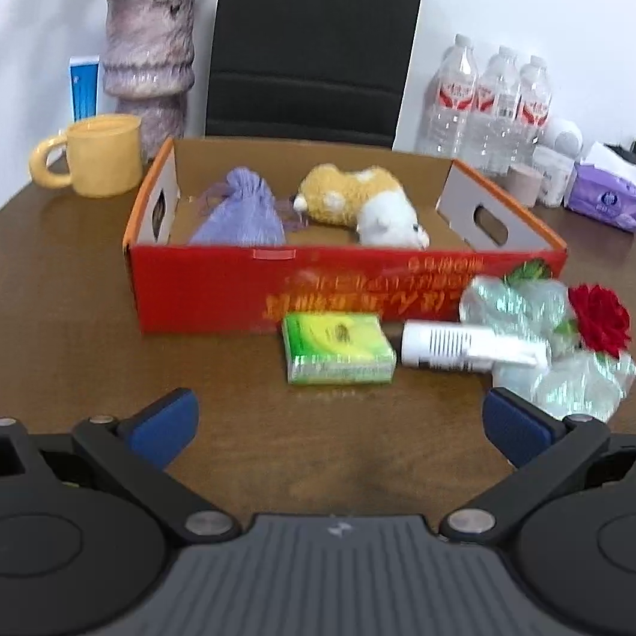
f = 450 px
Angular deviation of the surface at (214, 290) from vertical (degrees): 4 deg
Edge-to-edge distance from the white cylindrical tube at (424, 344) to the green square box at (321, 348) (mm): 10 millimeters
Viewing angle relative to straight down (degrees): 53 deg
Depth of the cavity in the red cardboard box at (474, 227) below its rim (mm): 68 millimeters
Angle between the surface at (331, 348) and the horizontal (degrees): 2 deg
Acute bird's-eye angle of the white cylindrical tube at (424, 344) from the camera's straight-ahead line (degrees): 80 deg
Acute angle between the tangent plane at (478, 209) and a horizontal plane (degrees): 85 deg
